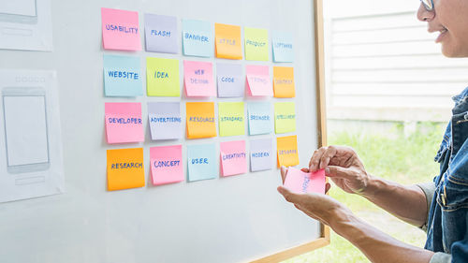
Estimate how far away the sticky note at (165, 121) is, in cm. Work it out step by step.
Opposite edges: (165, 101), (165, 140)
Actual size: about 8.6 cm
Size in pixels = 140 - 101 = 39 px
Focal length: about 350 px
Depth = focal length * actual size / size in pixels = 350 * 8.6 / 39 = 77.2 cm
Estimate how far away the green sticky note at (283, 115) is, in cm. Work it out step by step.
Opposite edges: (284, 102), (284, 133)
Actual size: about 9.0 cm
Size in pixels = 133 - 102 = 31 px
Depth = focal length * actual size / size in pixels = 350 * 9.0 / 31 = 101.6 cm
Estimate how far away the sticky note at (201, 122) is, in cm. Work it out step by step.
Opposite edges: (201, 102), (201, 138)
Actual size: about 8.8 cm
Size in pixels = 138 - 102 = 36 px
Depth = focal length * actual size / size in pixels = 350 * 8.8 / 36 = 85.6 cm
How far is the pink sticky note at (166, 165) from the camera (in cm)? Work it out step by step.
Opposite edges: (166, 145), (166, 184)
Actual size: about 8.7 cm
Size in pixels = 184 - 145 = 39 px
Depth = focal length * actual size / size in pixels = 350 * 8.7 / 39 = 78.1 cm
